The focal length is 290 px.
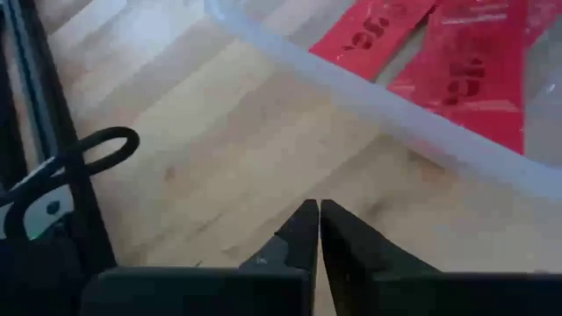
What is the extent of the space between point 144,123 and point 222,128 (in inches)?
2.79

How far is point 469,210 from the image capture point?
143 mm

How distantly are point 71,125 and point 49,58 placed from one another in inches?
3.87

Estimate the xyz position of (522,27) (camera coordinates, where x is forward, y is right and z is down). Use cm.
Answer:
(15.8, 13.4, -7.5)

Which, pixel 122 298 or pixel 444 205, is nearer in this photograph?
pixel 122 298

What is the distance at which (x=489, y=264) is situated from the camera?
134mm

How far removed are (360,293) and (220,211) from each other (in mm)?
135

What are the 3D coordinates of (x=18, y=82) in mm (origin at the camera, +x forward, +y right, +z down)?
(283, -266, -79)

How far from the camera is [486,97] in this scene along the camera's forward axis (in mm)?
152

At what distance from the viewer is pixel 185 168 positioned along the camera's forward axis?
199mm

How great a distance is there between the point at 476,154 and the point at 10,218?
0.271 m

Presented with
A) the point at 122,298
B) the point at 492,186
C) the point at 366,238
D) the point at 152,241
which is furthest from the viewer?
the point at 152,241

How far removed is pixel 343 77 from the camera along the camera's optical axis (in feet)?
0.609

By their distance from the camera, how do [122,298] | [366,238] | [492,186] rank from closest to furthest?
[122,298] → [366,238] → [492,186]

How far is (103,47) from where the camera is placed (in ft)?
0.885

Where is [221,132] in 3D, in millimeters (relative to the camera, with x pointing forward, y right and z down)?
(200, -43, -19)

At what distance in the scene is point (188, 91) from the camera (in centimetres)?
22.0

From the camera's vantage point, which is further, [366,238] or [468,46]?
[468,46]

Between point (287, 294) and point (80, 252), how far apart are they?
197 millimetres

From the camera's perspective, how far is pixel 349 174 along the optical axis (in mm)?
165

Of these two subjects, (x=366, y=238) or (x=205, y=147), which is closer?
(x=366, y=238)

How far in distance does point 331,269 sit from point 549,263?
118 millimetres

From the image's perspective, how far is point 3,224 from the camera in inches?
6.60
